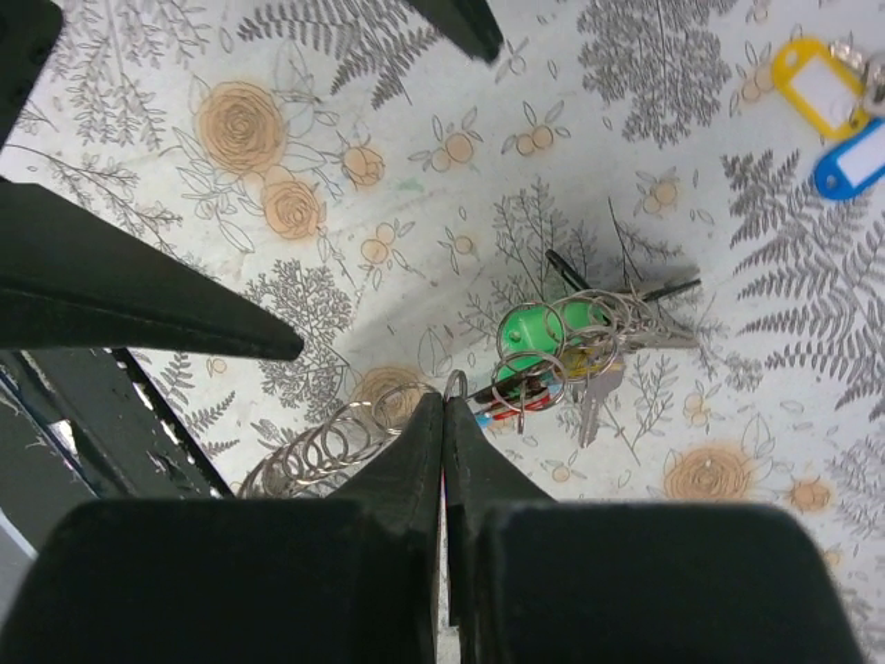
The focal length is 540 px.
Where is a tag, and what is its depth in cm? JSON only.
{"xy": [809, 76], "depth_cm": 22.3}
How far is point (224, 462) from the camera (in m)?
0.294
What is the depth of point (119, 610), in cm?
3.0
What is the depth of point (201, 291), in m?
0.122
